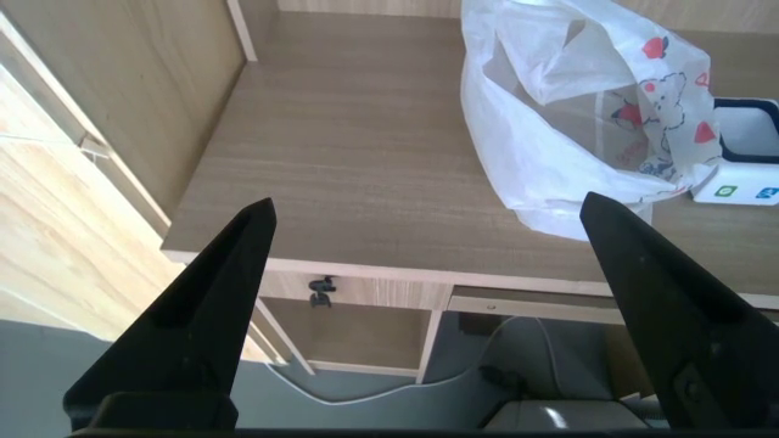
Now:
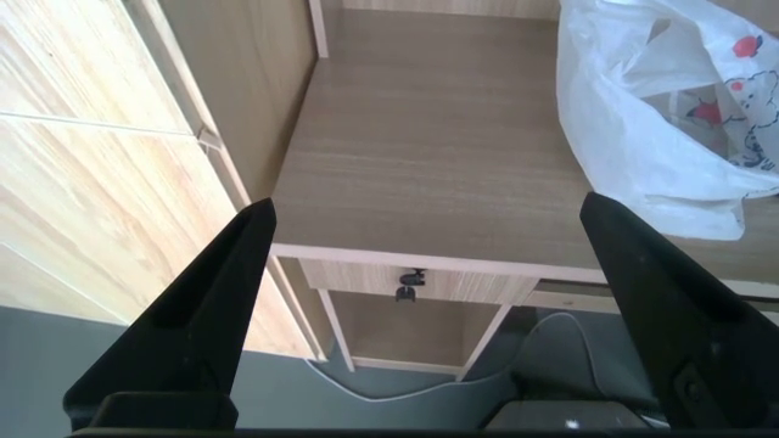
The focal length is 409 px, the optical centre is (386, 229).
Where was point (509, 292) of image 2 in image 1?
[429, 298]
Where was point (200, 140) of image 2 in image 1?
[83, 149]
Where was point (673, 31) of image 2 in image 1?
[588, 31]
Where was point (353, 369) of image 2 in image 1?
[313, 372]
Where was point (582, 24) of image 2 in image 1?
[476, 26]
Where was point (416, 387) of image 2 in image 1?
[376, 390]
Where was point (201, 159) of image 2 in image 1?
[90, 168]
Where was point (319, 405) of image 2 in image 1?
[278, 409]
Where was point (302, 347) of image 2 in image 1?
[255, 351]
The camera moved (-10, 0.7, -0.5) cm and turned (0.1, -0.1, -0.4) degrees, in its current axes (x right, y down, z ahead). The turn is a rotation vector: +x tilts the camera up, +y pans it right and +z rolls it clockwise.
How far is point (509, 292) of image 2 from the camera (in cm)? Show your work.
Same point in image 1: (429, 298)
Lens distortion: small
Without the rotation = (429, 298) rotated by (-0.1, 0.1, 0.4) degrees = (429, 299)
Shift in x = 429 - 509 = -80 px
Pixels from centre = 429 - 386 = 43 px
Depth = (focal length · move right - pixels from centre · move ahead) / shift = (409 · (-10) - 43 · (-0.5)) / (-80) = (-4090 - (-21.5)) / (-80) = -4068.5 / (-80) = 50.9 cm
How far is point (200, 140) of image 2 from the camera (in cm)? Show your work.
Same point in image 1: (83, 149)
Lens distortion: small
Without the rotation = (83, 149) rotated by (-0.1, 0.1, 0.4) degrees = (85, 148)
Shift in x = 85 - 200 = -115 px
Pixels from centre = 85 - 386 = -301 px
Depth = (focal length · move right - pixels from centre · move ahead) / shift = (409 · (-10) - (-301) · (-0.5)) / (-115) = (-4090 - 150.5) / (-115) = -4240.5 / (-115) = 36.9 cm
